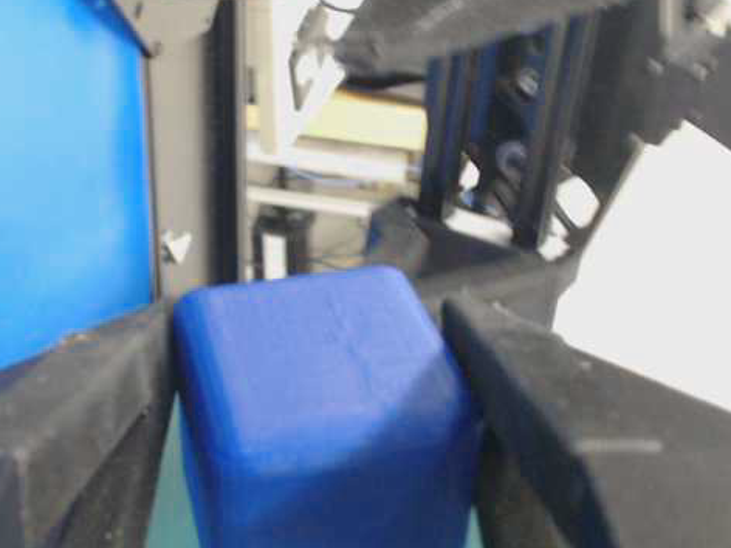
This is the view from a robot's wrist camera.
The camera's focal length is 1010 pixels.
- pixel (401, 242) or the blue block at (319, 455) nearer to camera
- The blue block at (319, 455).
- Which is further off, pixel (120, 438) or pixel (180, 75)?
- Pixel (180, 75).
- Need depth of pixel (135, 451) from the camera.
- 137 millimetres.
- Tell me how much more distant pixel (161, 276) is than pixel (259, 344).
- 637 millimetres.
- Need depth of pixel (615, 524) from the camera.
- 85 millimetres.
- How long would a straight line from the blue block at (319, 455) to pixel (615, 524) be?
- 44 millimetres.
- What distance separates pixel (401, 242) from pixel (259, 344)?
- 168 millimetres.
